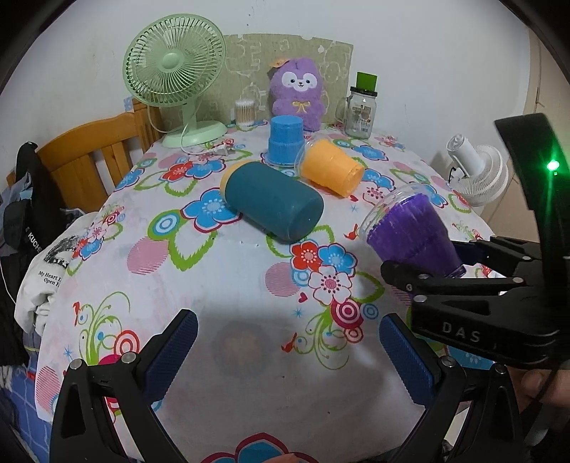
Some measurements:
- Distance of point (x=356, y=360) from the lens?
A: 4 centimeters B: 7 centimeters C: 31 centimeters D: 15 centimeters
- D
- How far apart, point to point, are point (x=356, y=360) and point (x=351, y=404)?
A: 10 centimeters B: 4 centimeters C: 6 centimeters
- B
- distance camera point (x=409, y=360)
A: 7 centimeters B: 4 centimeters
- A
